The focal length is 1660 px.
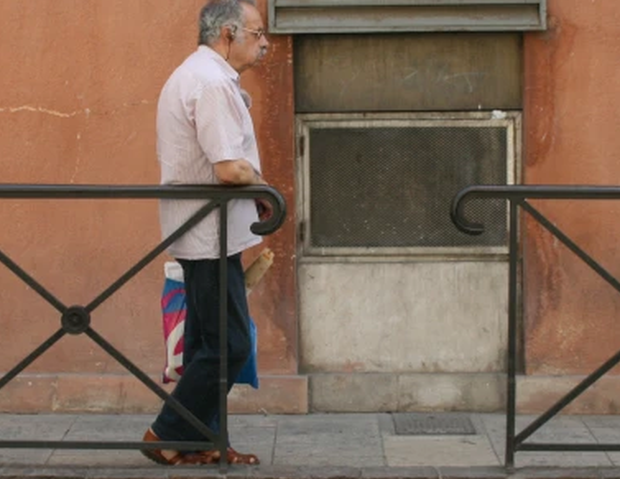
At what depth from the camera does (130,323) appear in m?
7.83

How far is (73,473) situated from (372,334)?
210 cm

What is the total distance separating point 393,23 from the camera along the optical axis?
25.0 feet

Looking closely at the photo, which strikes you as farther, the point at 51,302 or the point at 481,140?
the point at 481,140

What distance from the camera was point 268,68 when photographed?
25.3 ft

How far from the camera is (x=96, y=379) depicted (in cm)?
772

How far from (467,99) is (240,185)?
198 centimetres

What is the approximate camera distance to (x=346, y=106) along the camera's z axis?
7775 millimetres

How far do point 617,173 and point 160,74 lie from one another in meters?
2.17

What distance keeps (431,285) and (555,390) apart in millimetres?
759

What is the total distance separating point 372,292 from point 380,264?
14 cm

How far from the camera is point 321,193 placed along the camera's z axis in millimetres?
7879

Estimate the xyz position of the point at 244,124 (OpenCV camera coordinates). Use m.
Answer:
(-0.24, -0.43, 6.20)

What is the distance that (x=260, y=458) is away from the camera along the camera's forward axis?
21.8 feet

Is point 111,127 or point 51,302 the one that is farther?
point 111,127

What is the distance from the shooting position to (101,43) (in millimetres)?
7721

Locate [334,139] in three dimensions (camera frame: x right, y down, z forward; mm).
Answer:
(116, -473, 7841)

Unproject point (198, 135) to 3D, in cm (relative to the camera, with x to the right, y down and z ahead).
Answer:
(-41, -38, 609)

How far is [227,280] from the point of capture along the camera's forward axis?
244 inches

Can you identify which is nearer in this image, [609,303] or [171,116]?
[171,116]

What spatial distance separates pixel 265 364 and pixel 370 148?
112 centimetres
